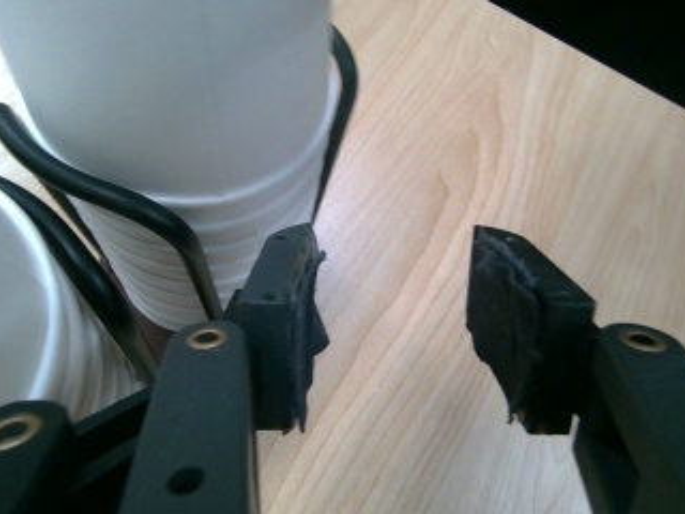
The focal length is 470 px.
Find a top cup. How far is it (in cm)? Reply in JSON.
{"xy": [174, 86], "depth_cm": 9.2}
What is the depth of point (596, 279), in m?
0.286
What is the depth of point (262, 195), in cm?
12.8
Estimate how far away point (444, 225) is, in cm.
28.4
